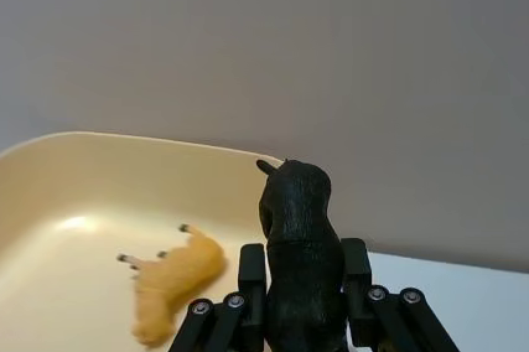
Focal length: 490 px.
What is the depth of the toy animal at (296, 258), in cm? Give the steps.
True size ≈ 2.4 cm
Edge pixels: (268, 260), (342, 256)
Size in the image = √((342 − 268)² + (260 − 256)²) = 74 px
Depth = focal length × true size ÷ size in the image = 490 × 2.4 ÷ 74 = 15.9 cm
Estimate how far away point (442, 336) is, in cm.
13.8
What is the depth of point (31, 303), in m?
0.344
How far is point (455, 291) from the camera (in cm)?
33.0
